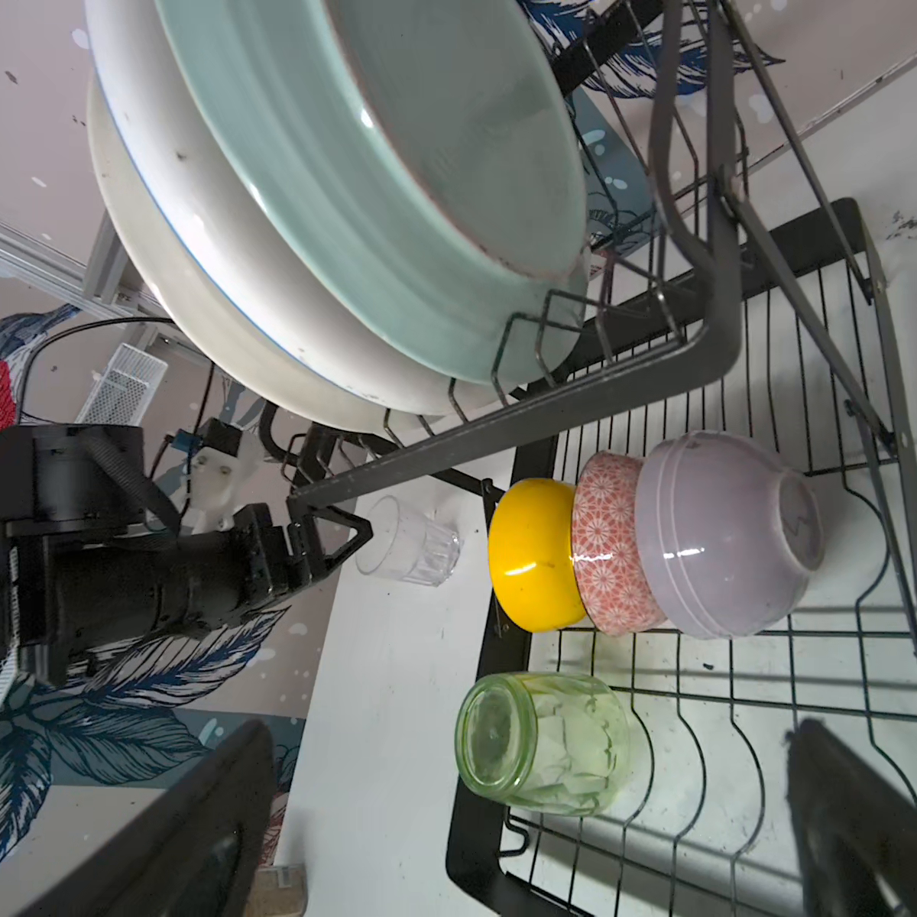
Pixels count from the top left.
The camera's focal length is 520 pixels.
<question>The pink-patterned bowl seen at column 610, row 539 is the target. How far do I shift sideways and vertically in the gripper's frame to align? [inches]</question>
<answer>1.9 in to the right and 3.5 in down</answer>
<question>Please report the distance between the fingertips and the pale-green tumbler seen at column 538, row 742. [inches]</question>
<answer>8.9 in</answer>
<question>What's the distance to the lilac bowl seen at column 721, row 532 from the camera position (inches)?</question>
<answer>10.0 in</answer>
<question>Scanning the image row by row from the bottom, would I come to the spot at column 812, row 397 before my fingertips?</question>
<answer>no</answer>
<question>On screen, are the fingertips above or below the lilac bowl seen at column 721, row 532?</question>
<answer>below</answer>
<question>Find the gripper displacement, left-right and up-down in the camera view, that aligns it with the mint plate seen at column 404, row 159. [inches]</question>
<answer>1.3 in to the left and 3.6 in up</answer>
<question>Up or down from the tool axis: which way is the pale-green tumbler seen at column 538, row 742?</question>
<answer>down</answer>
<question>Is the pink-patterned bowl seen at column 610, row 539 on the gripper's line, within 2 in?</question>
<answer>no</answer>
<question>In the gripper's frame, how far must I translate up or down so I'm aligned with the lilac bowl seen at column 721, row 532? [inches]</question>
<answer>2.4 in down</answer>
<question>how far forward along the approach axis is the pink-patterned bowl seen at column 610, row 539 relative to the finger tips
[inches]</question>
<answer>7.2 in</answer>
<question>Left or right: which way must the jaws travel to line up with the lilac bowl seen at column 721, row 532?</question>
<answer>right</answer>
